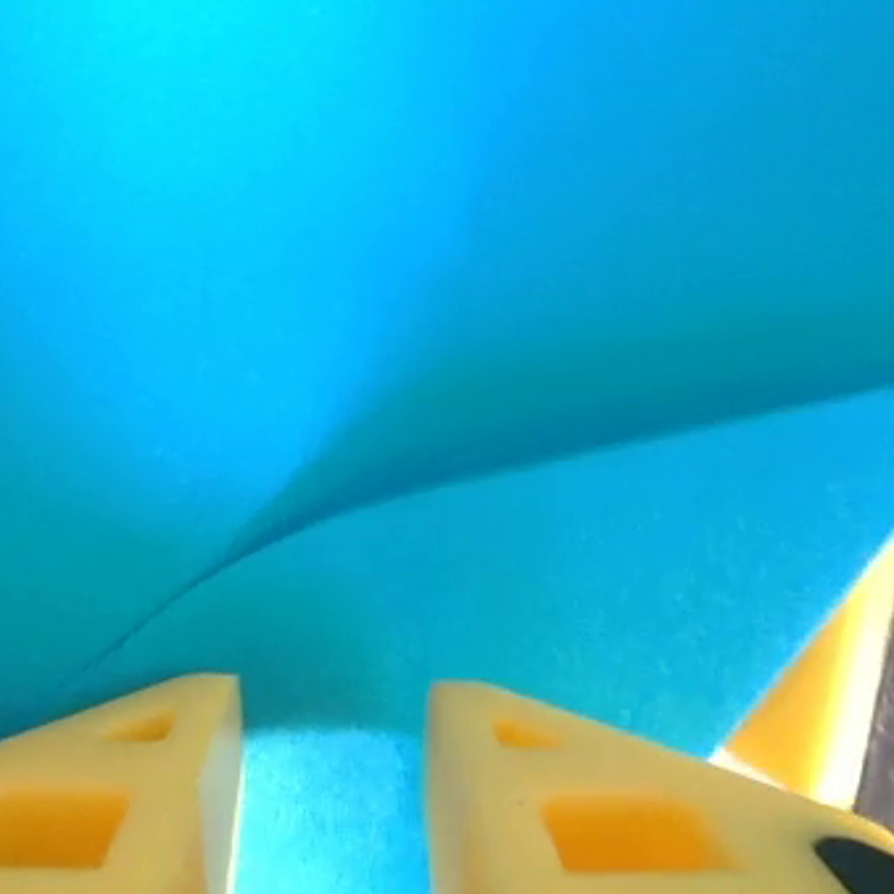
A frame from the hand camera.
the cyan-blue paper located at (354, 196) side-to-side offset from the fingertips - 0.001 m to the right
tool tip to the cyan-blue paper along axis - 0.008 m
